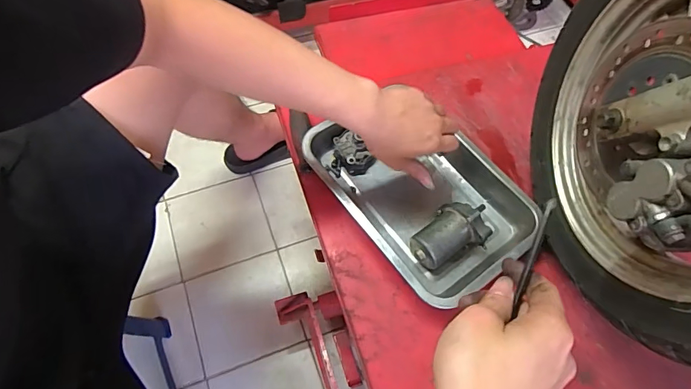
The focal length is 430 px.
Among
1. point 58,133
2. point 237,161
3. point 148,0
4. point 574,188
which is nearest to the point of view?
point 148,0

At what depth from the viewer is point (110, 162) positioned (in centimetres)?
49.4

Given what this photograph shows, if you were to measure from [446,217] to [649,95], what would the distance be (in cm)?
25.8

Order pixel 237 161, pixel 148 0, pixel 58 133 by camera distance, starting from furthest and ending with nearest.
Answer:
pixel 237 161 → pixel 58 133 → pixel 148 0

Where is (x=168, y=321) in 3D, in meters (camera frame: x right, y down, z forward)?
(-0.346, 0.248, 0.835)

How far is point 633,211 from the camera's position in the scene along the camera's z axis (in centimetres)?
35.6

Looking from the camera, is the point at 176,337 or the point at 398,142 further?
the point at 176,337

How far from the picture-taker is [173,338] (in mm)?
827

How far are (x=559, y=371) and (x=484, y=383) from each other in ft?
0.178

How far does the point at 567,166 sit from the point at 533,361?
370mm

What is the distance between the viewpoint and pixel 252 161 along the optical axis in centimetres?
98.6

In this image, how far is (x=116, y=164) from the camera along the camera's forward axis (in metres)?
0.496

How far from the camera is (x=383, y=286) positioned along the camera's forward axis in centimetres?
55.7

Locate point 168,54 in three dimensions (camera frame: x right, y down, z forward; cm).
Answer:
(-16.3, -12.9, 39.3)

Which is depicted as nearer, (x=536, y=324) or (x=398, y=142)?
(x=536, y=324)

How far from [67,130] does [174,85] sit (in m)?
0.127

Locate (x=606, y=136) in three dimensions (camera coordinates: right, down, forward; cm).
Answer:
(24.4, -5.4, 40.1)

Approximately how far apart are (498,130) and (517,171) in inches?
3.04

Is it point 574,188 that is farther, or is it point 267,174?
point 267,174

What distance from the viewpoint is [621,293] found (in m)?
0.447

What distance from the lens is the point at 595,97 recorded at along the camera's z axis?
0.468 metres

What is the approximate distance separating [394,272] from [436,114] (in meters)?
0.212

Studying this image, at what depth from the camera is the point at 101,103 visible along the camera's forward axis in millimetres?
494
